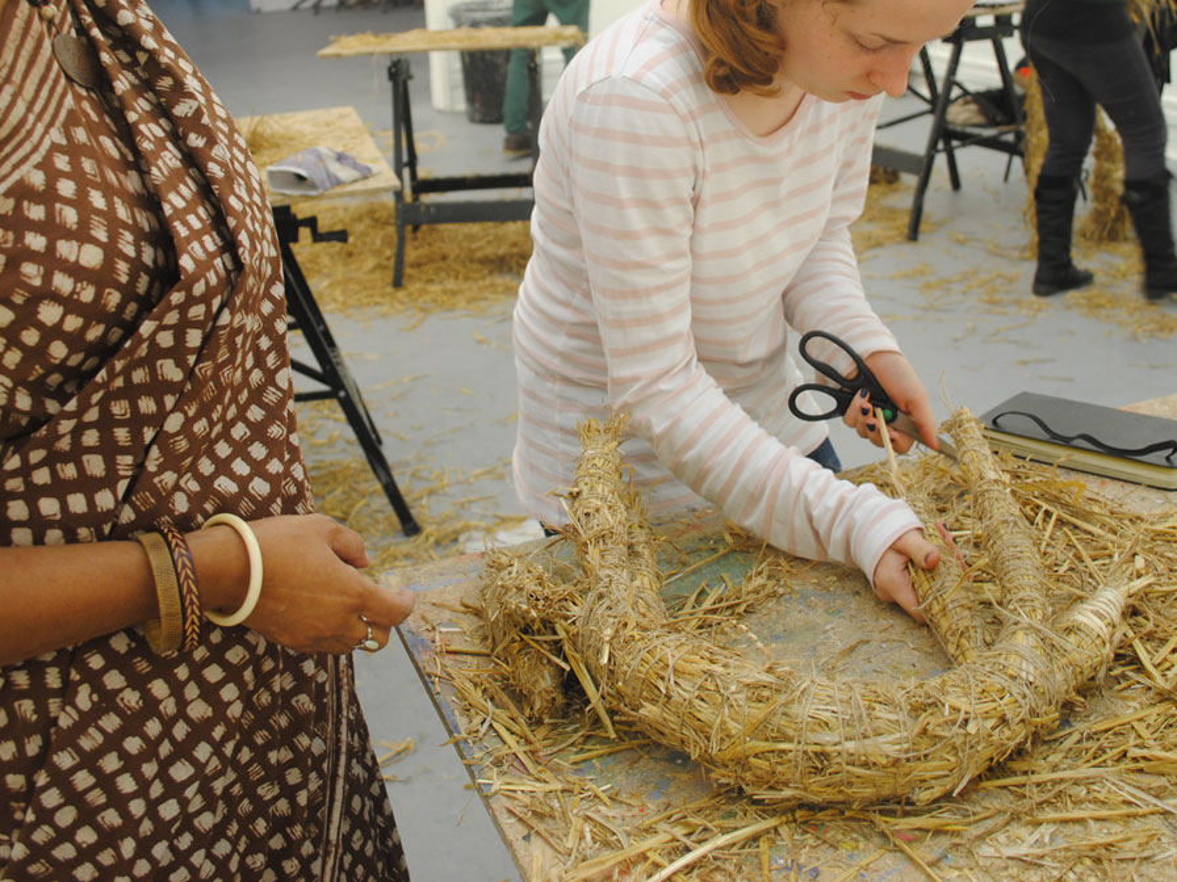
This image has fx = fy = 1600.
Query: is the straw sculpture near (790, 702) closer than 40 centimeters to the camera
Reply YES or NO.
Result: NO
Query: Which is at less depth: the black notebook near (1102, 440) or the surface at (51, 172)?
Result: surface at (51, 172)
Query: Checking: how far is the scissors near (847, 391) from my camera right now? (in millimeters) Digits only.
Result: 1314
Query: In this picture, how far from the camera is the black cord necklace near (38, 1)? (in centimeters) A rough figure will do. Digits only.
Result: 93
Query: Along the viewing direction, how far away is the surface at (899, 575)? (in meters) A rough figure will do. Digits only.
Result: 1.13
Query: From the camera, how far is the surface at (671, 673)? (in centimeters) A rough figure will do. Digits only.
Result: 99
